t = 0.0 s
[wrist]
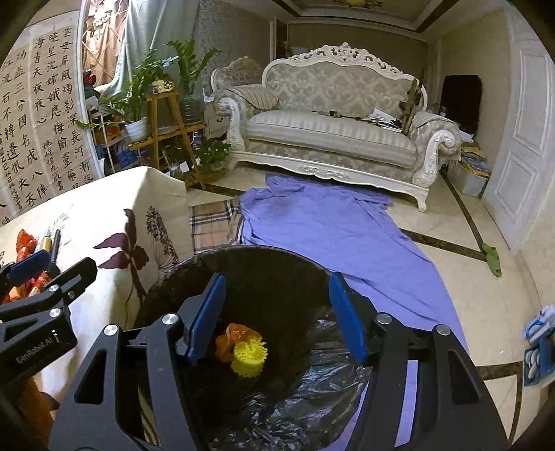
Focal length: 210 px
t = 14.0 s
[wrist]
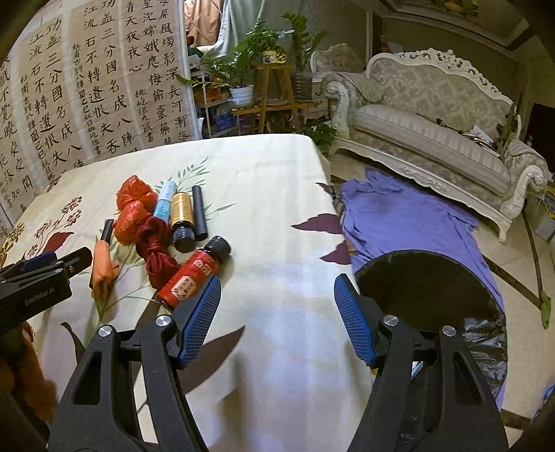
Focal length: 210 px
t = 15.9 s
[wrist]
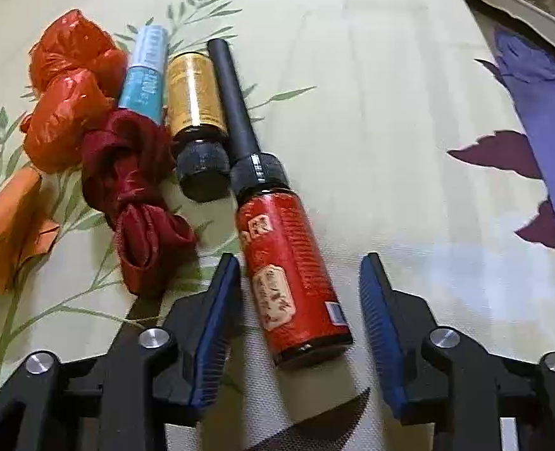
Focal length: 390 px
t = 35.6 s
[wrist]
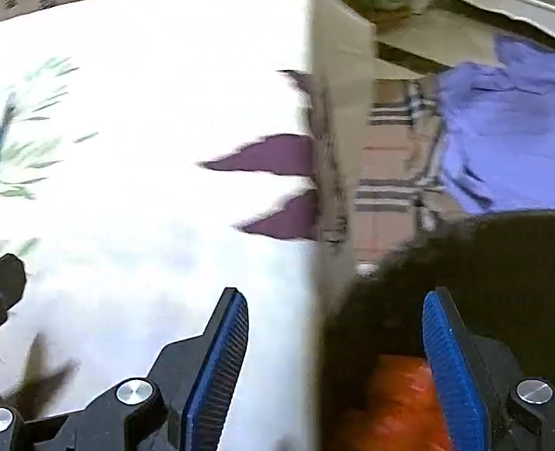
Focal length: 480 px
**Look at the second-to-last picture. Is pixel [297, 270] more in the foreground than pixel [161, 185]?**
Yep.

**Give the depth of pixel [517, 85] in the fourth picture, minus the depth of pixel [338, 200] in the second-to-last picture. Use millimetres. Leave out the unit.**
1072

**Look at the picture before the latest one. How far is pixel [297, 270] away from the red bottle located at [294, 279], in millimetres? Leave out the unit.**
3

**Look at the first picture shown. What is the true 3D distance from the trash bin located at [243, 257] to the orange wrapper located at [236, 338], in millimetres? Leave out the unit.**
142

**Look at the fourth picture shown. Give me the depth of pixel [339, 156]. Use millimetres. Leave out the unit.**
453

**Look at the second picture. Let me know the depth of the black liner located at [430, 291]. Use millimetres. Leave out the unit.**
255

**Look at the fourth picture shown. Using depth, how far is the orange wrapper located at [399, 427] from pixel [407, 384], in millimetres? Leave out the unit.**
25

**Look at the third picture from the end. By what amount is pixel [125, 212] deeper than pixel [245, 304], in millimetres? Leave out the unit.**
36

